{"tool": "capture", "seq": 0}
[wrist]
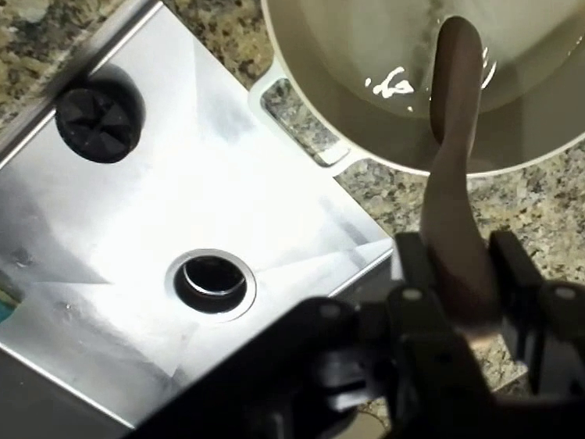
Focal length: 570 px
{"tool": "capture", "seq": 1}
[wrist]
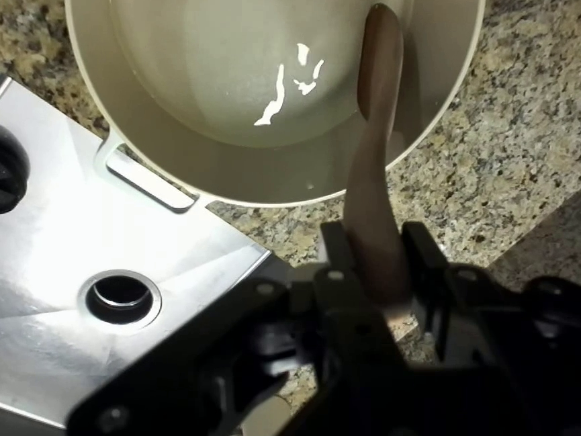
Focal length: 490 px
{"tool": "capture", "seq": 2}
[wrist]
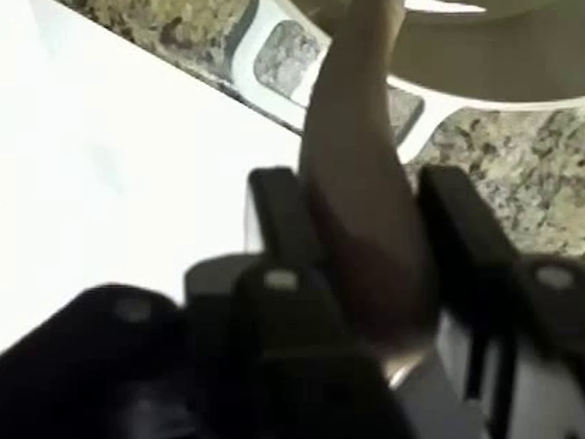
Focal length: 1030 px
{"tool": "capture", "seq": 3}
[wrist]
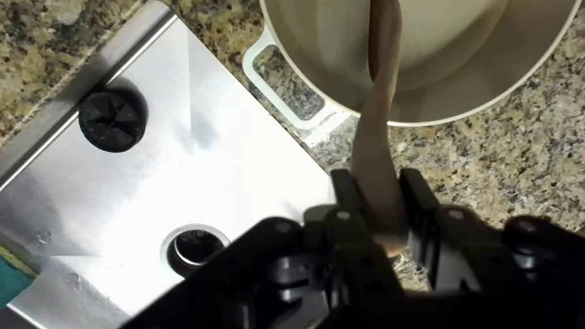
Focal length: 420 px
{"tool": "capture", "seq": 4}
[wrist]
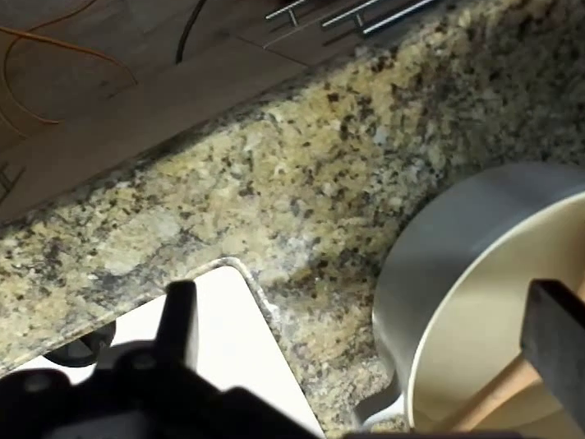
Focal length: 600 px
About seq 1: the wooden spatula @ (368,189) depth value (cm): 17.4
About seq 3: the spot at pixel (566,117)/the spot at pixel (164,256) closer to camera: spot at pixel (566,117)
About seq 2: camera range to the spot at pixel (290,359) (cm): 10.6
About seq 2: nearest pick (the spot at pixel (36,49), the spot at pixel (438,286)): spot at pixel (438,286)
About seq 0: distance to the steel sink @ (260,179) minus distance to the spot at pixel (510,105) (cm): 25.3
